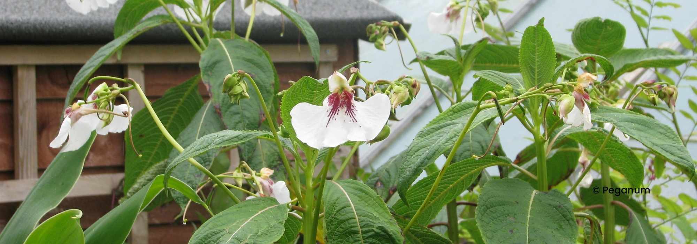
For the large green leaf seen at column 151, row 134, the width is 0.041 metres.
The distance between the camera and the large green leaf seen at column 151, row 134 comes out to 0.731 metres.
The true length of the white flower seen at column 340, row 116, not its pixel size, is 0.053 metres.
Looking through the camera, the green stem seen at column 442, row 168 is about 0.518 metres away.
